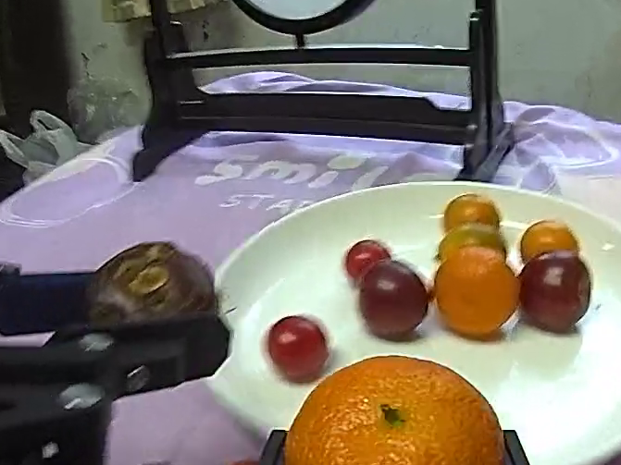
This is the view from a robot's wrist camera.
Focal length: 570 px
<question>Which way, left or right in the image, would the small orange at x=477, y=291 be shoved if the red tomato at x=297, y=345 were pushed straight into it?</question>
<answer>Right</answer>
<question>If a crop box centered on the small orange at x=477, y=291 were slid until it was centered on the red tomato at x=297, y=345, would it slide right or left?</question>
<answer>Left</answer>
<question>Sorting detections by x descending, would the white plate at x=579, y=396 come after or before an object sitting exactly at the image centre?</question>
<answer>Before</answer>
